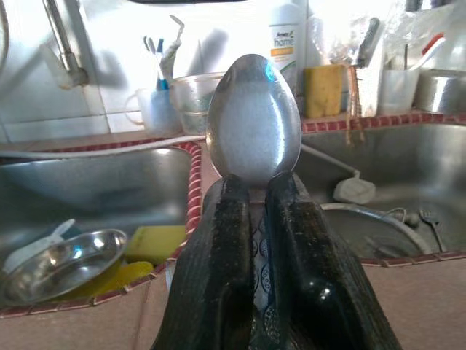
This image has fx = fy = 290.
Input: How long is the metal spoon at x=254, y=120 physically?
Output: 2.1 inches
Input: Would you mind estimating how wide the metal spoon at x=254, y=120 is?
Output: 1.4 inches
Input: What's the depth of the metal spoon at x=254, y=120 in this frame?
Output: 4.3 inches
